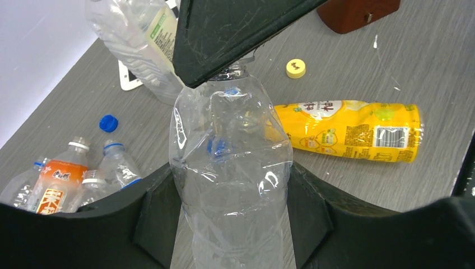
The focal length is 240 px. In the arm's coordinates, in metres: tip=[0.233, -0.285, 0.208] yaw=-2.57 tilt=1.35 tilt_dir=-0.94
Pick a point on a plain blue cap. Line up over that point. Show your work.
Plain blue cap: at (109, 123)
Going straight down, the gripper lands at: (232, 164)
Offset right in the picture ≈ -0.278 m
Offset up in the picture ≈ 0.162 m
Picture right, in the arm's axes = (cos(yaw), sin(yaw)) = (cos(-2.57), sin(-2.57)) = (-0.841, -0.541)
Picture up, in the arm's axes = (-sin(yaw), cos(yaw)) = (0.541, -0.841)
Move = offset right × picture right + offset up × picture up = -0.278 × (-0.841, -0.541) + 0.162 × (0.541, -0.841) = (0.321, 0.014) m
Goal = tip + move = (0.233, -0.285) + (0.321, 0.014) = (0.554, -0.271) m
Length of the move = √(0.321² + 0.014²) = 0.321 m
Lined up before the move (within 0.02 m)? 0.321 ≥ 0.02, so no
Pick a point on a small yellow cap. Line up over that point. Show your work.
Small yellow cap: at (296, 64)
Going straight down, the gripper lands at: (232, 164)
Offset right in the picture ≈ 0.055 m
Offset up in the picture ≈ 0.220 m
Picture right, in the arm's axes = (cos(yaw), sin(yaw)) = (cos(-2.57), sin(-2.57)) = (-0.841, -0.541)
Picture up, in the arm's axes = (-sin(yaw), cos(yaw)) = (0.541, -0.841)
Move = offset right × picture right + offset up × picture up = 0.055 × (-0.841, -0.541) + 0.220 × (0.541, -0.841) = (0.073, -0.215) m
Goal = tip + move = (0.233, -0.285) + (0.073, -0.215) = (0.306, -0.500) m
Length of the move = √(0.073² + (-0.215)²) = 0.227 m
Lined up before the move (within 0.02 m)? 0.227 ≥ 0.02, so no
